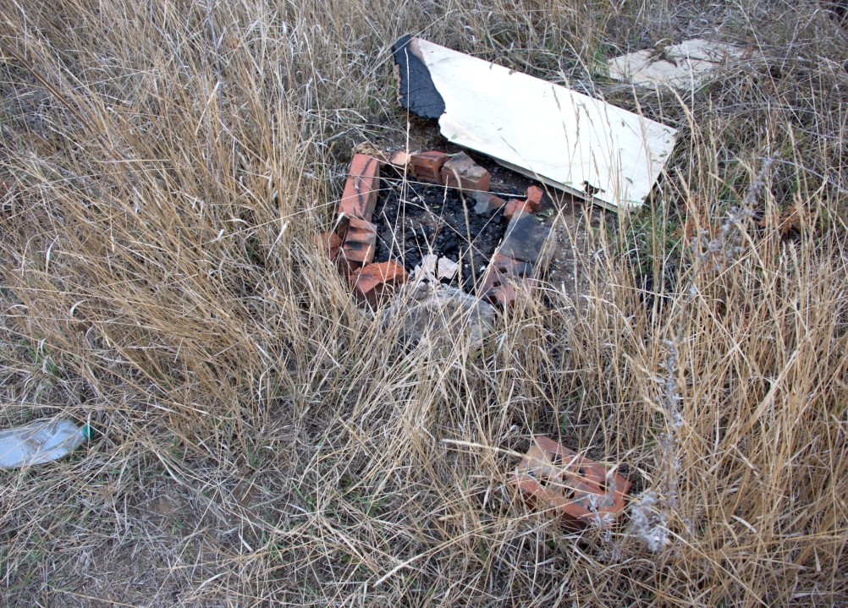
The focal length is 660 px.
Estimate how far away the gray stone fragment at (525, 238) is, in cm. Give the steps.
Edge pixels: (504, 234), (552, 250)
Physical size: about 20.0 cm
Size in the image = sqrt((552 - 504)^2 + (250 - 234)^2) = 51 px
Distance from the camera = focal length * physical size / size in the image = 660 * 20.0 / 51 = 258.8 cm
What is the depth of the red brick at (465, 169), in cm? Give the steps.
Edge pixels: (441, 174), (489, 174)
Physical size: about 21.3 cm
Size in the image = 489 - 441 = 48 px
Distance from the camera = focal length * physical size / size in the image = 660 * 21.3 / 48 = 292.9 cm
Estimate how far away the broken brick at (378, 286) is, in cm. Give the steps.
Edge pixels: (359, 302), (402, 265)
Physical size: about 21.9 cm
Size in the image = sqrt((402 - 359)^2 + (302 - 265)^2) = 57 px
Distance from the camera = focal length * physical size / size in the image = 660 * 21.9 / 57 = 253.6 cm
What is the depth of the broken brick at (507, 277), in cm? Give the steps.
Edge pixels: (484, 273), (533, 287)
Physical size: about 19.2 cm
Size in the image = sqrt((533 - 484)^2 + (287 - 273)^2) = 51 px
Distance from the camera = focal length * physical size / size in the image = 660 * 19.2 / 51 = 248.5 cm
